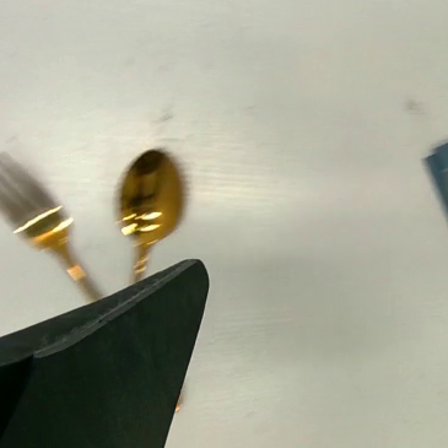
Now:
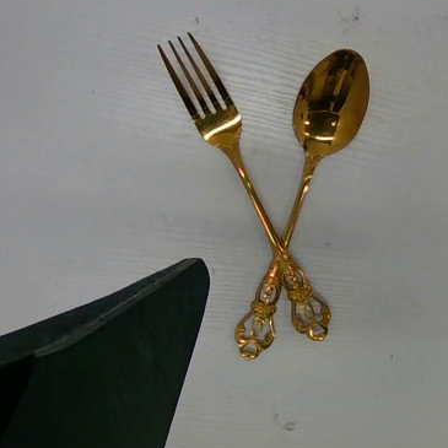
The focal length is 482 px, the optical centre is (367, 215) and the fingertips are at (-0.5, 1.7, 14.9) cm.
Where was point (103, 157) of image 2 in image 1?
out of view
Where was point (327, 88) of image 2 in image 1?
[142, 187]
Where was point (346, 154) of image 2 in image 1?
[176, 236]
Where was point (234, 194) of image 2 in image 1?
[70, 288]
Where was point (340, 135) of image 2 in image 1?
[163, 223]
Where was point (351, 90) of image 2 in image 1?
[166, 184]
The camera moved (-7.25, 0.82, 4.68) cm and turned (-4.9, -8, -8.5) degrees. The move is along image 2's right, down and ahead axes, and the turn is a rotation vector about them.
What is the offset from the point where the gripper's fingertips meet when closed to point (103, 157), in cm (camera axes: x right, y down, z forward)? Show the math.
Match in image 1: out of view, so can't triangulate
Estimated depth ≈ 28.0 cm
Right of the camera ≈ -15.5 cm
Down from the camera ≈ -3.4 cm
From the fingertips = (right, down, depth) - fingertips = (-15.5, -3.4, 28.0) - (-0.5, 1.7, 14.9) = (-15.0, -5.1, 13.1) cm
Between the fingers? no
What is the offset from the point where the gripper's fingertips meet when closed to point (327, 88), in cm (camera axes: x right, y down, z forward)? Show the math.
Match in image 1: (142, 187)
Lens distortion: small
With the camera's turn undone = (142, 187) rotated by (4.9, 8, 8.5) degrees = (226, 121)
Shift in x = 226 - 327 = -101 px
Pixels from centre = 226 - 367 = -141 px
Depth = (focal length · move right - pixels from centre · move ahead) / shift = (482 · (-7.25) - (-141) · 4.68) / (-101) = (-3494.5 - (-659.88)) / (-101) = -2834.62 / (-101) = 28.1 cm
Right of the camera = (x - centre x) · depth / focal length = (327 - 367) · 28.1 / 482 = -2.3 cm
Down from the camera = (y - centre y) · depth / focal length = (88 - 215) · 28.1 / 482 = -7.4 cm
From the fingertips = (right, down, depth) - fingertips = (-2.3, -7.4, 28.1) - (-0.5, 1.7, 14.9) = (-1.8, -9.1, 13.2) cm
Between the fingers? no
